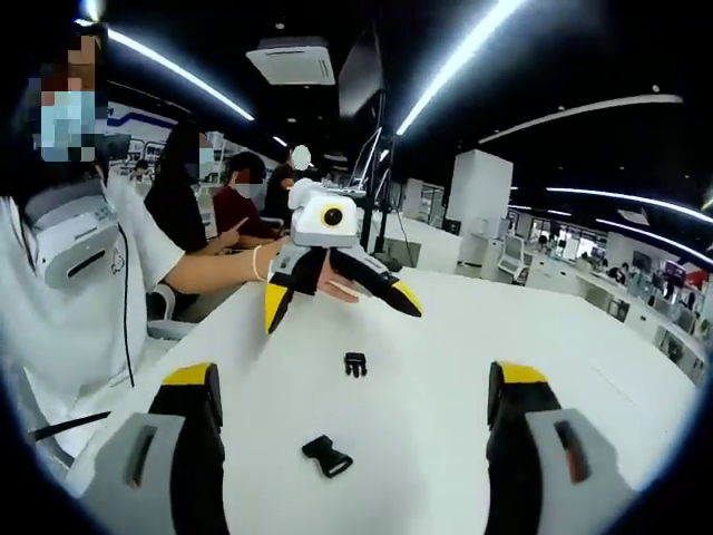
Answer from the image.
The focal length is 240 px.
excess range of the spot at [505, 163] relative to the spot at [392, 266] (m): 3.485
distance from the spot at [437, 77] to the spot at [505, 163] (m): 3.106
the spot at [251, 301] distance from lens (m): 0.303
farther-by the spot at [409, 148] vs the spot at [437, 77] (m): 3.308
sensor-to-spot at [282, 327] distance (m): 0.262
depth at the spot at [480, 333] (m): 0.319
